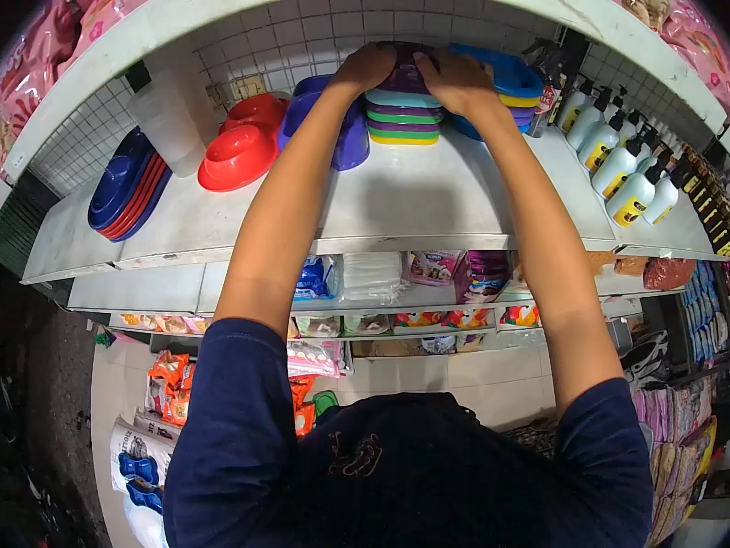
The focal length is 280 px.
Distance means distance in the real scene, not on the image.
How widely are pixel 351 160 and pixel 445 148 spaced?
15.4cm

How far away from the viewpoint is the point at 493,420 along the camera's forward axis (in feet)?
4.368

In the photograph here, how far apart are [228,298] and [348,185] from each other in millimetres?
233

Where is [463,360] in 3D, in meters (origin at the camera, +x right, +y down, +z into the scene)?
(0.513, 0.445, 1.348)

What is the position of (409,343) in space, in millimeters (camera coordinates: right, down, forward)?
(225, 349, 1369)

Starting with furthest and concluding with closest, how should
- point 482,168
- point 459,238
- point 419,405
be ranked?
point 419,405
point 482,168
point 459,238

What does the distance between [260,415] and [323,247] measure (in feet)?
0.723

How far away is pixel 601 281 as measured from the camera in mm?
606

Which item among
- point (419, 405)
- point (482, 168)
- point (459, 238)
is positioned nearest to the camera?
point (459, 238)

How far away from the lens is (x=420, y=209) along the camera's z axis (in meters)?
0.359

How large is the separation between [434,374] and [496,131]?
133.2cm

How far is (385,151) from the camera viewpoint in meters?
0.408

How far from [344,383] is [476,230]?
1.249 meters

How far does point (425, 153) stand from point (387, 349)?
1121 millimetres

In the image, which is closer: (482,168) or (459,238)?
(459,238)

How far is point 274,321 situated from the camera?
0.242 meters

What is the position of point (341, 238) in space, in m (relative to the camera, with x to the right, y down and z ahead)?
(-0.028, -0.043, 0.338)

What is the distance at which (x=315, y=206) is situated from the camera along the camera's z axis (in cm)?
27.4

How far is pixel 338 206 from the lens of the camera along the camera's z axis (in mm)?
364

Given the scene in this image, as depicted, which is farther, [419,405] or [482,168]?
[419,405]

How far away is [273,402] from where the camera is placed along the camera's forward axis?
0.633 ft

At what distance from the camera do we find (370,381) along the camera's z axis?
1384 millimetres
